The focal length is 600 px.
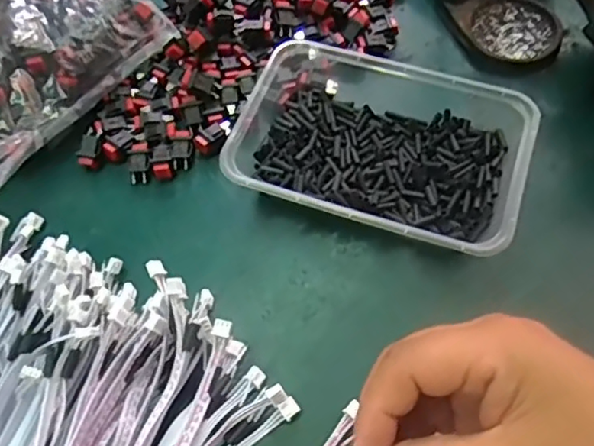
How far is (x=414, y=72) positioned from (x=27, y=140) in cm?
23.8

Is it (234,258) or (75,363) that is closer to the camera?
(75,363)

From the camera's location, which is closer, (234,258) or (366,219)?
(366,219)

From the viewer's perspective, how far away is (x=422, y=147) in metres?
0.371

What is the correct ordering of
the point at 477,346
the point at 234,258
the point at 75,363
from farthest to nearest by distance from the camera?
the point at 234,258, the point at 75,363, the point at 477,346

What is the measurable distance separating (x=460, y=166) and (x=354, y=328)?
0.117 metres

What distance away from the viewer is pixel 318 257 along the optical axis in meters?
0.351

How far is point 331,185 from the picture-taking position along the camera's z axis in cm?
35.5

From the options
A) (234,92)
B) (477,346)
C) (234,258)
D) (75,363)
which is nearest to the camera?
(477,346)

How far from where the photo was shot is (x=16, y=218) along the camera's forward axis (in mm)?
361

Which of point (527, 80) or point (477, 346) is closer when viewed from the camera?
point (477, 346)

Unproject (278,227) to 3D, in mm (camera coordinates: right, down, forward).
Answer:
(-11, 3, 364)

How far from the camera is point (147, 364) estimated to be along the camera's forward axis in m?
0.310

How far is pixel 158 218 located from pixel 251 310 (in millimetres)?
86

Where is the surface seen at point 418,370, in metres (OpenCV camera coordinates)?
(0.042, 0.052, 0.210)

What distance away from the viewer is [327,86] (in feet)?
1.308

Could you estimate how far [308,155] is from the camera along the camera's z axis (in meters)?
0.364

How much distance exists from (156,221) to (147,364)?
94 mm

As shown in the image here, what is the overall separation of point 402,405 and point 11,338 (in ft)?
0.673

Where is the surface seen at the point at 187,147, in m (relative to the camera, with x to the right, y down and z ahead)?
(-0.069, -0.047, 0.377)

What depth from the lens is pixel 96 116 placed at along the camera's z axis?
0.394 meters

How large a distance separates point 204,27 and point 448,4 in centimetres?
17.4

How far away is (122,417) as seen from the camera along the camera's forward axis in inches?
11.65
